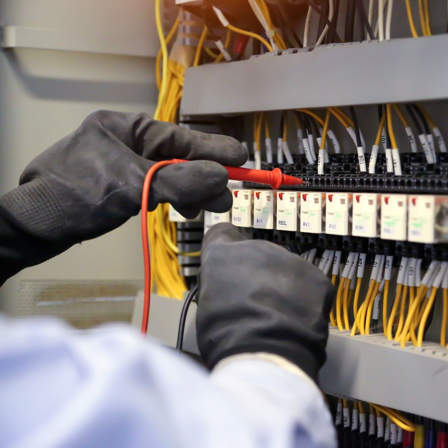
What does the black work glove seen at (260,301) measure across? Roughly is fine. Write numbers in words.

Five inches

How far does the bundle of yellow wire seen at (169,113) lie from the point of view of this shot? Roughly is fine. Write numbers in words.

Forty-four inches

